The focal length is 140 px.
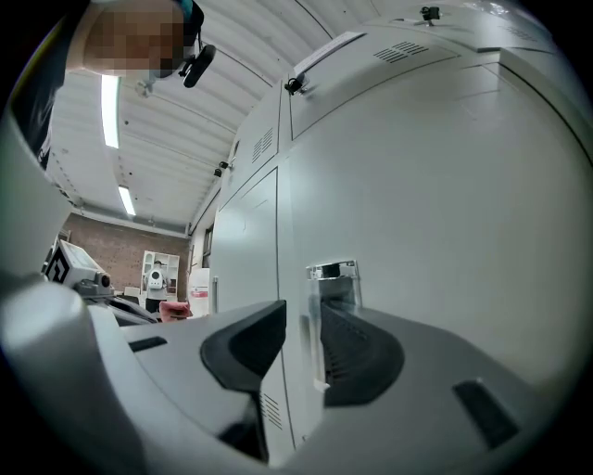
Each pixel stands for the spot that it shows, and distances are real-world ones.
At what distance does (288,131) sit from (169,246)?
5.069 metres

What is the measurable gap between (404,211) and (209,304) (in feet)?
1.306

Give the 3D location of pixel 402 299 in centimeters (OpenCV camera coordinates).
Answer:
(6.2, 3.9, 6.8)

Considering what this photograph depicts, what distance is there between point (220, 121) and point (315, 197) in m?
2.006

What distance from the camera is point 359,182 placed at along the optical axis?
0.103 metres

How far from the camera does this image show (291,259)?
0.449 ft

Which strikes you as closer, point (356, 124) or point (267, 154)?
point (356, 124)

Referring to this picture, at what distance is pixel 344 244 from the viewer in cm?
10.3

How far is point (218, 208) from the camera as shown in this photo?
37.8cm

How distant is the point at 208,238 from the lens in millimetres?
3477

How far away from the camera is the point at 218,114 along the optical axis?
3.921 feet

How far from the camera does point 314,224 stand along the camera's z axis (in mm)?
126

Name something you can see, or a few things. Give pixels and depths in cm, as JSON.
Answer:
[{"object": "recessed handle", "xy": [332, 274], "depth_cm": 10.4}]

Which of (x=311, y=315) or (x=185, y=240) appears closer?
(x=311, y=315)

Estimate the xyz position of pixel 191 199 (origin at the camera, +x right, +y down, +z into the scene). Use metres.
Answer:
(-2.468, -0.784, 2.709)

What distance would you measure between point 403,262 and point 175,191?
3.626m

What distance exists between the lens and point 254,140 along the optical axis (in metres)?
0.298

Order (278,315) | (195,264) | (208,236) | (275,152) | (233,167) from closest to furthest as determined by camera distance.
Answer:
(278,315) < (275,152) < (233,167) < (195,264) < (208,236)
